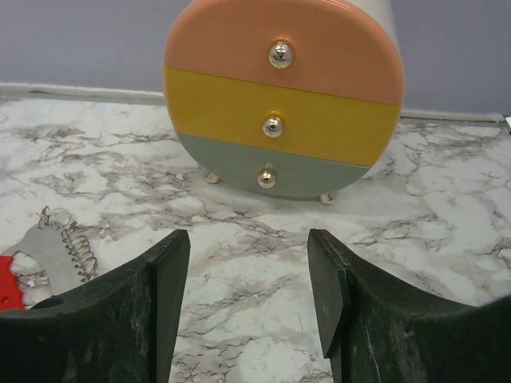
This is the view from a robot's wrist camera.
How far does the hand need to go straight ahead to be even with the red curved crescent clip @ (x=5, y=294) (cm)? 6.6 centimetres
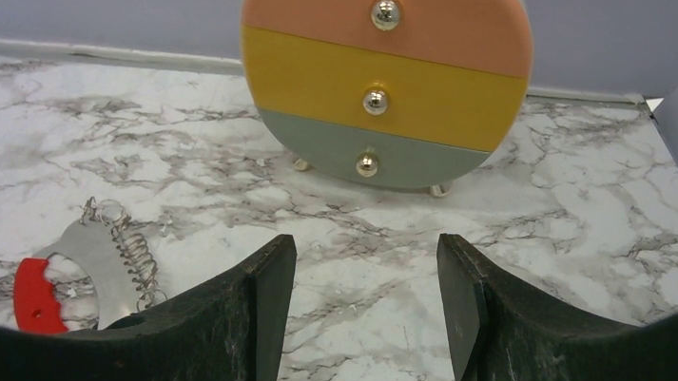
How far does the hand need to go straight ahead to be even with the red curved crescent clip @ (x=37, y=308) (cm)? 6.1 centimetres
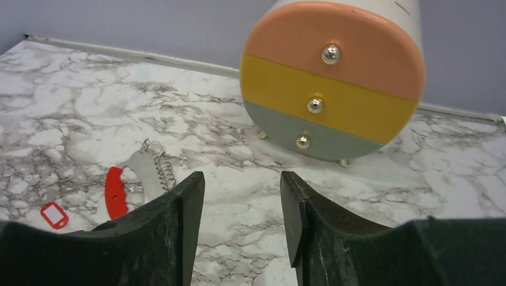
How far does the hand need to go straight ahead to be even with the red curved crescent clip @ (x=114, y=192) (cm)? 11.6 centimetres
